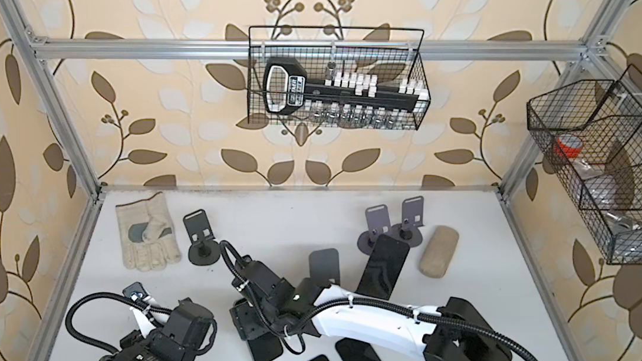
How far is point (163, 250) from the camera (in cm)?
108.1
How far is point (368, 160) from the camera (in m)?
1.194
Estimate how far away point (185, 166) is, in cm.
121.0
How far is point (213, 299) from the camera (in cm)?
77.2
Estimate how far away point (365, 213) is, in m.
1.040
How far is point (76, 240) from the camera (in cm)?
118.1
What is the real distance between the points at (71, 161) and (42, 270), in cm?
31.5
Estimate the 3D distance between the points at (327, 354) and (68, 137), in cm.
83.2
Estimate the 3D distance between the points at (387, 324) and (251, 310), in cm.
24.0
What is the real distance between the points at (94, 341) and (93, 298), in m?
0.082
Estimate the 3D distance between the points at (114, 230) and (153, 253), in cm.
15.4
